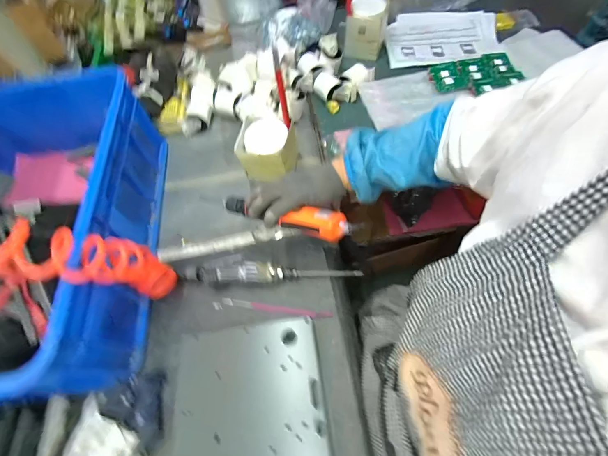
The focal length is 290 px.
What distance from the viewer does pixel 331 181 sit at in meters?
0.47

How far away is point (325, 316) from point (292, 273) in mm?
97

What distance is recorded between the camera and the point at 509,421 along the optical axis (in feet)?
0.55

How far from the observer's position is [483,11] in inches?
37.05

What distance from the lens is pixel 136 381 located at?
473 mm

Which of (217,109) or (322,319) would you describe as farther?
(217,109)

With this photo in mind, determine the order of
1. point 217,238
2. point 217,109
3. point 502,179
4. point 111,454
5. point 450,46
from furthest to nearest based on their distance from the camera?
point 450,46
point 217,109
point 217,238
point 111,454
point 502,179

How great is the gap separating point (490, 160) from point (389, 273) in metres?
0.91

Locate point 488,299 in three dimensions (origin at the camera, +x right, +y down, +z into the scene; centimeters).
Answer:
(13.2, 5.2, 20.6)

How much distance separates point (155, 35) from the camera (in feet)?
3.10

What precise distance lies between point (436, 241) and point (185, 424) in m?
0.96

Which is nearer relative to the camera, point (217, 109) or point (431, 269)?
point (431, 269)

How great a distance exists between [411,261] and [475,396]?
3.284ft

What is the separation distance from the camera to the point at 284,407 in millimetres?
444

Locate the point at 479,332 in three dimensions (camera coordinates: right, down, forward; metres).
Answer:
(0.124, 0.074, 0.203)

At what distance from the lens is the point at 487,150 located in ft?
0.94

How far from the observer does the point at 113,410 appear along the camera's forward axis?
443 millimetres

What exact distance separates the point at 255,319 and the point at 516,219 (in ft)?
1.39

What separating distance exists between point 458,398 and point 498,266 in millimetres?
98

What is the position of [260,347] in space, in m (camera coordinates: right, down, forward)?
(-0.075, 0.204, 0.490)

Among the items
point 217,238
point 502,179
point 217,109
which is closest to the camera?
point 502,179

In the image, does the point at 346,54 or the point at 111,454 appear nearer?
the point at 111,454

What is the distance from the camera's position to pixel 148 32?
937mm
